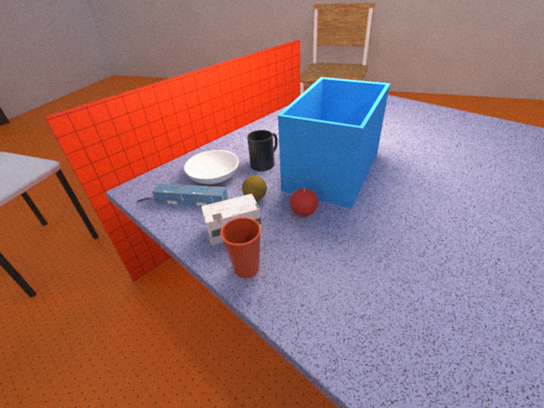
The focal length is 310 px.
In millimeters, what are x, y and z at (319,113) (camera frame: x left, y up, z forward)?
(-149, 286, 973)

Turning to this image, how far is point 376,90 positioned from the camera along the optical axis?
2.866 feet

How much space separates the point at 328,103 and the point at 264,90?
0.66 meters

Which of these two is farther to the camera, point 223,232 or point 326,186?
point 326,186

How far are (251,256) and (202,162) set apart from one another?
0.48 meters

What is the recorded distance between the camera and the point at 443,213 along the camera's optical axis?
0.76m

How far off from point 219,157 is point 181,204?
0.22m

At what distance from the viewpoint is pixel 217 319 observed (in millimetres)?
1247

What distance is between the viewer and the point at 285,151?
778mm

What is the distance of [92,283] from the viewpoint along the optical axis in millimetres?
1422

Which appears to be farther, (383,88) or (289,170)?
(383,88)

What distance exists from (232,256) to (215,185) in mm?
362

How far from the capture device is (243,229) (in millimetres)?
629

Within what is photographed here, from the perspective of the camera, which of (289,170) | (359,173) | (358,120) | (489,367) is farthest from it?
(358,120)

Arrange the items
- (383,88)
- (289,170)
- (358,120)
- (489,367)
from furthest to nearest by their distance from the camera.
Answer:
(358,120) → (383,88) → (289,170) → (489,367)

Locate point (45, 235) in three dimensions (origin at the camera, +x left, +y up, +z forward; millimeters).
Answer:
(1249, -174, 1701)

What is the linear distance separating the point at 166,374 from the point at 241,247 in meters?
0.81

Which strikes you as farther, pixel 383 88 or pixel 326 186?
pixel 383 88

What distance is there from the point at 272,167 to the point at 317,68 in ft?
5.45

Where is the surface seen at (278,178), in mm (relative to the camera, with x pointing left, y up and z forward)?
(-19, 75, 913)

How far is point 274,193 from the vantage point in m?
0.86

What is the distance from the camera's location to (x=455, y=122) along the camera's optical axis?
1.14 meters

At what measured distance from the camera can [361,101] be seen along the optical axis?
911 millimetres
